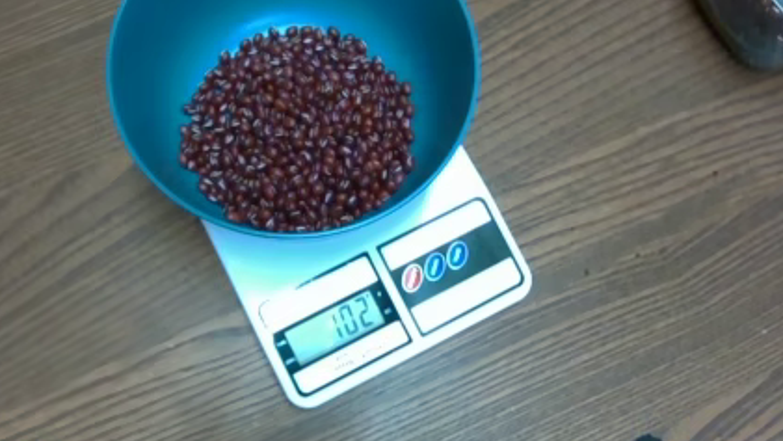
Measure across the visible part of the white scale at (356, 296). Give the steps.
Physical size ≈ 15.2 cm
Opposite edges: (251, 319), (494, 202)
Size in pixels = √((494 - 251)² + (319 - 202)²) = 270 px
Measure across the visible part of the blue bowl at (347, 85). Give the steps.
Physical size ≈ 16.6 cm
Opposite edges: (108, 85), (477, 85)
Size in pixels = 477 - 108 = 369 px
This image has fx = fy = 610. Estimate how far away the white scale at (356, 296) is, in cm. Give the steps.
Distance from the camera = focal length × physical size / size in pixels = 610 × 15.2 / 270 = 34.3 cm
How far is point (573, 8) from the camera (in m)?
0.40
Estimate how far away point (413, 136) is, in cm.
32.7
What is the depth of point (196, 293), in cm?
35.2
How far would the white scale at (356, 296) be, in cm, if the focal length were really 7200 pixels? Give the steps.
Distance from the camera = focal length × physical size / size in pixels = 7200 × 15.2 / 270 = 405.3 cm
